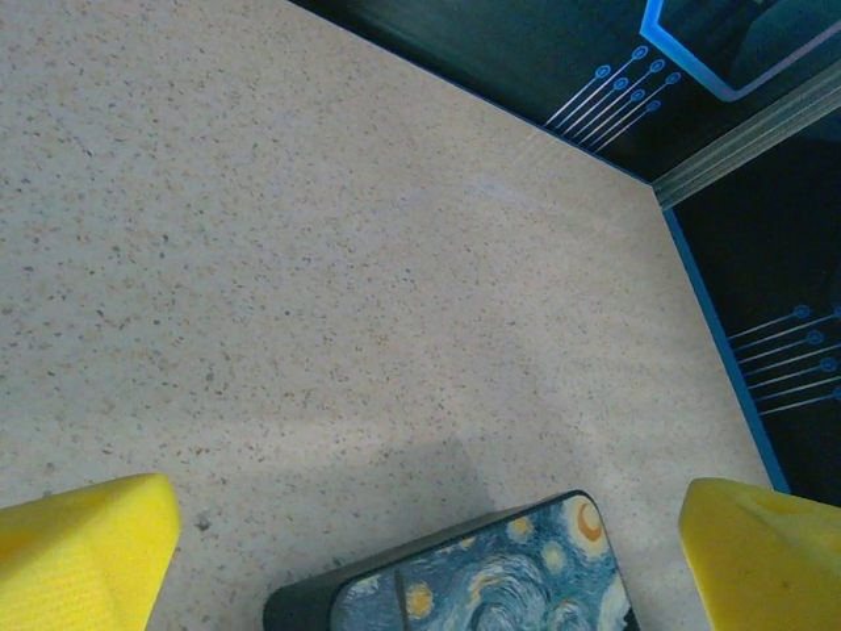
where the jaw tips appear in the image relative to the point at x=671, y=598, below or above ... Above.
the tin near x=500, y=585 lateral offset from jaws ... 1.3 inches to the right.
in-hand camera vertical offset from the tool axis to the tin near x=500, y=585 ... 5.6 inches down.
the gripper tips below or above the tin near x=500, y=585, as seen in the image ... Above.
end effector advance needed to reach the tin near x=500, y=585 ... 3.3 inches.
